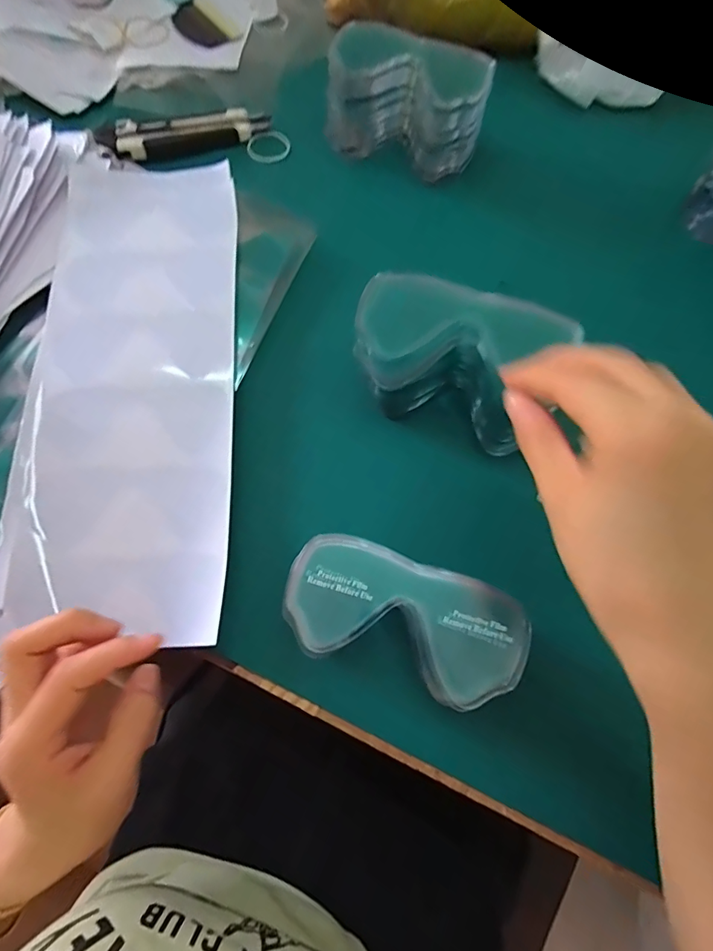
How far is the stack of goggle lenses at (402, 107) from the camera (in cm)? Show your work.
Endpoints: (328, 78), (482, 121)
True size ≈ 14.4 cm
Size in the image = √((482 - 328)² + (121 - 78)²) = 160 px
Focal length ≈ 460 px
Depth = focal length · true size / size in the image = 460 · 14.4 / 160 = 41.4 cm
